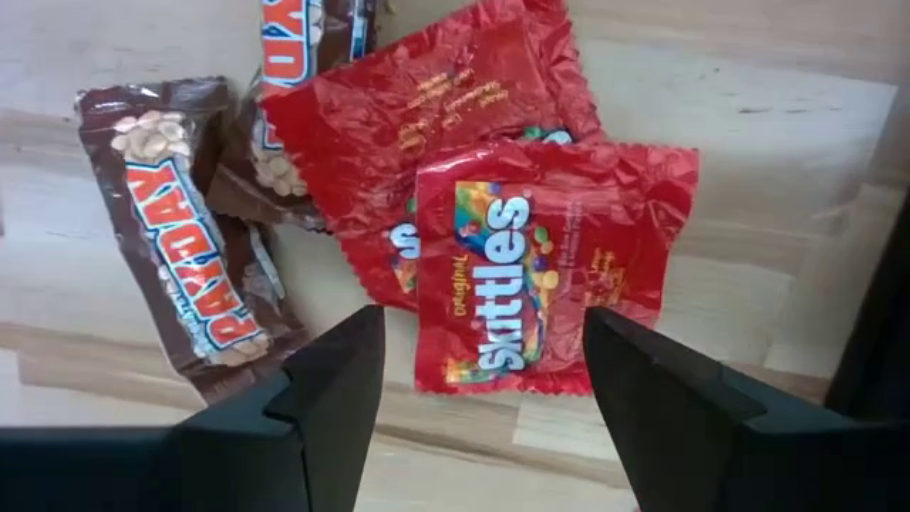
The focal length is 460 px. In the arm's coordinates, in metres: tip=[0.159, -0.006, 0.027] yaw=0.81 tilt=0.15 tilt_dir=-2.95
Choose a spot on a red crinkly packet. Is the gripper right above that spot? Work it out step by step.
Red crinkly packet: at (550, 219)
Spot straight below the gripper: (500, 297)
Offset right in the image ~ 0.012 m
Offset up in the image ~ 0.022 m
Image right, in the arm's axes = (cos(yaw), sin(yaw)) = (cos(0.81), sin(0.81)) = (0.689, 0.724)
Image up, in the arm's axes = (-sin(yaw), cos(yaw)) = (-0.724, 0.689)
Move = offset right * image right + offset up * image up = 0.012 * (0.689, 0.724) + 0.022 * (-0.724, 0.689) = (-0.008, 0.024) m
New position = tip + move = (0.159, -0.006) + (-0.008, 0.024) = (0.151, 0.018) m
Distance to move = sqrt((-0.008)**2 + 0.024**2) = 0.025 m
Lined up (within 0.02 m)? 0.025 >= 0.02, so no
